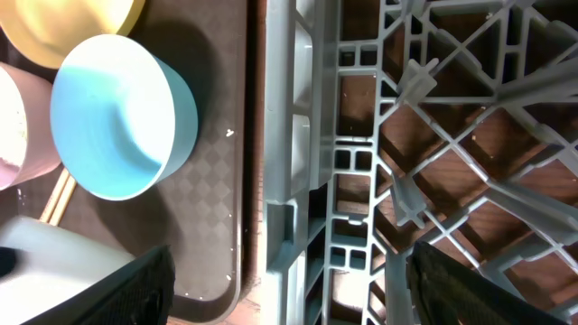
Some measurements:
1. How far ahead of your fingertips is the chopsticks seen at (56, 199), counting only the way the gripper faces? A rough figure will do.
About 0.19 m.
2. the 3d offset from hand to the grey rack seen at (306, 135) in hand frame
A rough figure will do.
Right 0.01 m; up 0.02 m; forward 0.07 m.
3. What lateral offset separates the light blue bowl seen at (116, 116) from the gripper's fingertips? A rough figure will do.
Left 0.16 m.
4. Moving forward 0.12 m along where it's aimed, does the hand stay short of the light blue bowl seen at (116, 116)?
Yep.
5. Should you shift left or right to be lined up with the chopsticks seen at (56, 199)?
Left.
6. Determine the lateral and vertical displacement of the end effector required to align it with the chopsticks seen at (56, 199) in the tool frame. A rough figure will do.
Left 0.24 m; down 0.09 m.
